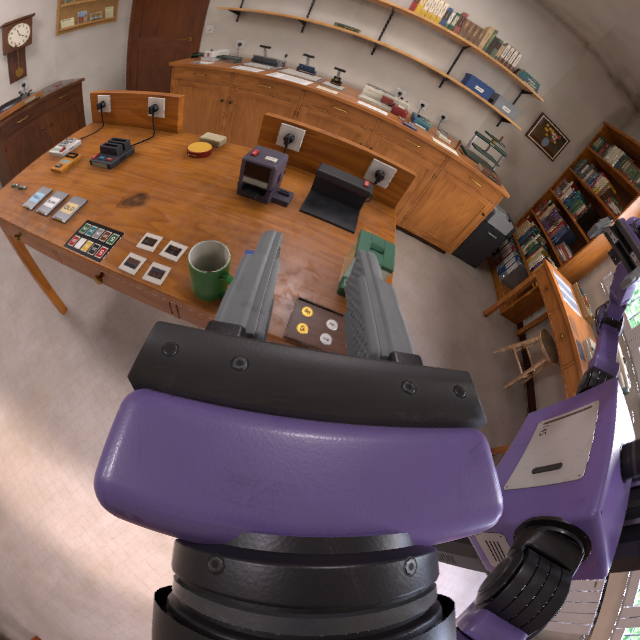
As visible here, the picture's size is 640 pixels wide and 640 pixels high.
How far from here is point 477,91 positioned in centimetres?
132.3

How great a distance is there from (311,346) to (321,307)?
96 mm

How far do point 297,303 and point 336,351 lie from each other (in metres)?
0.129

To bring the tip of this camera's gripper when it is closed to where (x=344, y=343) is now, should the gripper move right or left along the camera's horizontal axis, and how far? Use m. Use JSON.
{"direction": "right", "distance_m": 0.053}

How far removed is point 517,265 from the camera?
2104 mm

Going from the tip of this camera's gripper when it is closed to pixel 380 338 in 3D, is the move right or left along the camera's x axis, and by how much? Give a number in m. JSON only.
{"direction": "right", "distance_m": 0.024}

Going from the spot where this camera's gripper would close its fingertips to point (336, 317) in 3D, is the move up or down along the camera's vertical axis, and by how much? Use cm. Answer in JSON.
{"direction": "down", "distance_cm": 2.7}

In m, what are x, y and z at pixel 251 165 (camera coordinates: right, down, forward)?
(-0.173, -0.390, 0.597)

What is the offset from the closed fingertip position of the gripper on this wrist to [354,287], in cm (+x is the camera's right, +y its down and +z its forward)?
(2.0, 1.6, -1.3)

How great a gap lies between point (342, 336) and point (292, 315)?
4.44 inches

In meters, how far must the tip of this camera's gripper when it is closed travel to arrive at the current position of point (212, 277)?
0.347

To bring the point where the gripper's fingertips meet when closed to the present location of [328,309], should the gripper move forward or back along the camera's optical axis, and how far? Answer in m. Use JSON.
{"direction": "forward", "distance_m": 0.428}

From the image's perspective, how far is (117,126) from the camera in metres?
0.716

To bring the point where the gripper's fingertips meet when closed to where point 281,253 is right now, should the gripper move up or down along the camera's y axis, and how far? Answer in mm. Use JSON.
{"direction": "up", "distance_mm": 125}

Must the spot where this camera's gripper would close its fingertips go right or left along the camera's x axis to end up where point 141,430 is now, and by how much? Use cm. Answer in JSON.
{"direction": "left", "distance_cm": 3.2}

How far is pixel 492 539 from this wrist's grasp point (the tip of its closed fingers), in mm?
467

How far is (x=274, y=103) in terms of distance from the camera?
4.849 feet

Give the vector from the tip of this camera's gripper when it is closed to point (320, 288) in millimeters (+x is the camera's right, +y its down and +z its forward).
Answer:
(4, -39, 463)

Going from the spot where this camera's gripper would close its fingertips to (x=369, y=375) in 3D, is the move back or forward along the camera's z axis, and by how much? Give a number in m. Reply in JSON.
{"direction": "back", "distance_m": 0.082}

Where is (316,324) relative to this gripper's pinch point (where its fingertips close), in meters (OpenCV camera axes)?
(-0.005, 0.042, 0.409)
